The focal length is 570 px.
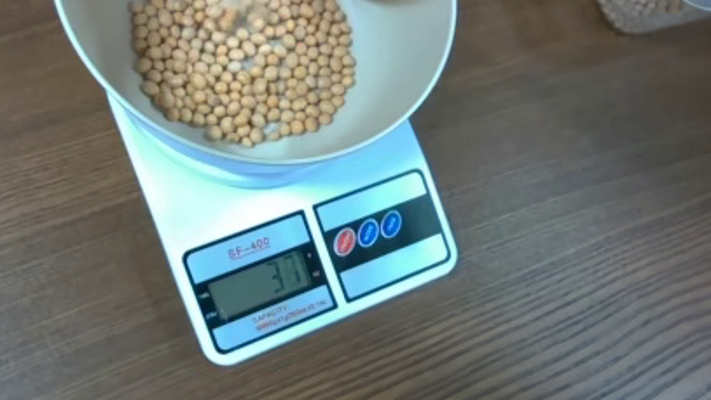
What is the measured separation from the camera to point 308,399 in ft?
0.98

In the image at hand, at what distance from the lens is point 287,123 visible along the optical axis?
0.925ft

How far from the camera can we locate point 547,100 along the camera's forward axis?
0.39m

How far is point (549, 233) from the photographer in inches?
14.41

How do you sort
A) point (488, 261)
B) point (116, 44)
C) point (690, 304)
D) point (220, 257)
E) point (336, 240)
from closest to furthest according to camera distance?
point (116, 44), point (220, 257), point (336, 240), point (488, 261), point (690, 304)

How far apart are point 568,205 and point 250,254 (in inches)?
8.26

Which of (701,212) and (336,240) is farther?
(701,212)

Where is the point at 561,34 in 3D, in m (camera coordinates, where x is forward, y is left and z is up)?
(0.407, -0.138, 0.111)

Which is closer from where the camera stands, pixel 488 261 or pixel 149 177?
pixel 149 177

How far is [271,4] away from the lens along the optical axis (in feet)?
0.95

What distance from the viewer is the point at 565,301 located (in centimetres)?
35.8

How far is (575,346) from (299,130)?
0.707ft

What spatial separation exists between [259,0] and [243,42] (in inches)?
1.01

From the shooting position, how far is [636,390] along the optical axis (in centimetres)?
35.8

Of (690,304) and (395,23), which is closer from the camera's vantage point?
(395,23)

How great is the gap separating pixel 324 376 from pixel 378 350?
34 millimetres

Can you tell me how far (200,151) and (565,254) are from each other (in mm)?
250

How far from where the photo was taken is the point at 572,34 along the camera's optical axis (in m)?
0.41

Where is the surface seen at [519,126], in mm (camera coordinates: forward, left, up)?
(379, -104, 46)

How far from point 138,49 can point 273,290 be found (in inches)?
5.29

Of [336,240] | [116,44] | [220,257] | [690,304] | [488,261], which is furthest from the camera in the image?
[690,304]

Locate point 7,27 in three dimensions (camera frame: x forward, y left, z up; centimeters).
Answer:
(29.8, 18.9, 9.4)

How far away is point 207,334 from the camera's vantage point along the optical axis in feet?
0.90
